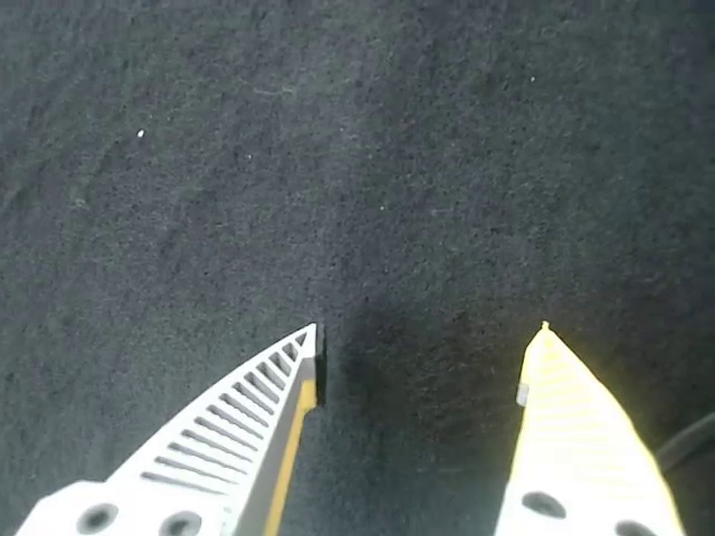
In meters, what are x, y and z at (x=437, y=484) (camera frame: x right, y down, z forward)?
(0.023, 0.056, 0.127)

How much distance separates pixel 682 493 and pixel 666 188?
0.068 metres

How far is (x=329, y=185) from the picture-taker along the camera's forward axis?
13.8 centimetres

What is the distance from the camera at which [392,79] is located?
0.441 feet

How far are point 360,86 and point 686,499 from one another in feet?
0.412

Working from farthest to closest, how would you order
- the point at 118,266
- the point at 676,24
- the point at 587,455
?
the point at 118,266, the point at 676,24, the point at 587,455

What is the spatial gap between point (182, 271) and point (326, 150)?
2.20 inches

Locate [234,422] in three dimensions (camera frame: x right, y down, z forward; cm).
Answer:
(-2.1, 3.0, 9.4)

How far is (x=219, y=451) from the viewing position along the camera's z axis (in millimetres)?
87

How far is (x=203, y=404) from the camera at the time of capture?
0.097 metres

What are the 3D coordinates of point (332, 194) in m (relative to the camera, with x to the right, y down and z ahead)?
(-0.004, -0.018, 0.138)

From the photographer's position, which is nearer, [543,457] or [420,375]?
[543,457]

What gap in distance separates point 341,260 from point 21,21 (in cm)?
14.1

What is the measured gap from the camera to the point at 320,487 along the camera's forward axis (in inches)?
5.35

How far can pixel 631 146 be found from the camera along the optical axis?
11.8 centimetres

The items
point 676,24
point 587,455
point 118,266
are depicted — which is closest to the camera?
point 587,455

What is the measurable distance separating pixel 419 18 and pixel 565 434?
0.346 feet

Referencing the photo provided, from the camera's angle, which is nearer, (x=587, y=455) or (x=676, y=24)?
(x=587, y=455)

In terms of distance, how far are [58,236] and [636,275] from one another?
166 mm

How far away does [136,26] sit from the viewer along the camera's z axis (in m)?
0.158

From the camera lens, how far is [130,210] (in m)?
0.157

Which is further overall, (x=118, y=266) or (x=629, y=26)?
(x=118, y=266)

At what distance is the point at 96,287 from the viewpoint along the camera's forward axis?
159mm
